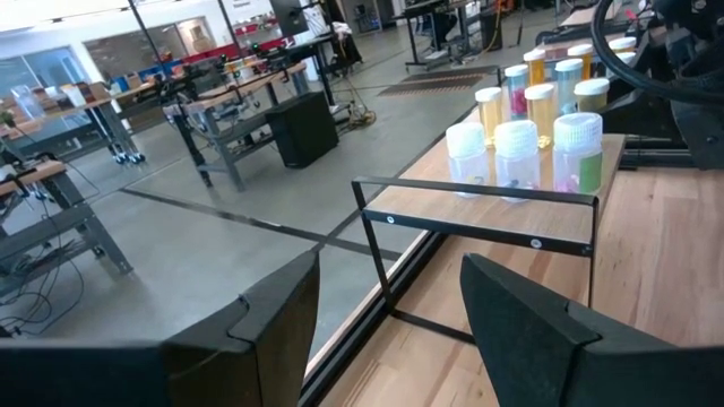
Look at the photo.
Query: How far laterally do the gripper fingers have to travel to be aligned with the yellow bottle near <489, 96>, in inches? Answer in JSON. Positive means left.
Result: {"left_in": -4.7}
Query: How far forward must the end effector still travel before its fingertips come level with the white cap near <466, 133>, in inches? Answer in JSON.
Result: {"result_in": 8.4}
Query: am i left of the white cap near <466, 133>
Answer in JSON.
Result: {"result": true}
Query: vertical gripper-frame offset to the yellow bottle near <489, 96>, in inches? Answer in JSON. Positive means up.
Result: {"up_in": 1.3}
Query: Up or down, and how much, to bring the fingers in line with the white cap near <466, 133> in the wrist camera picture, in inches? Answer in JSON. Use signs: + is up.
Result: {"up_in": 0.3}
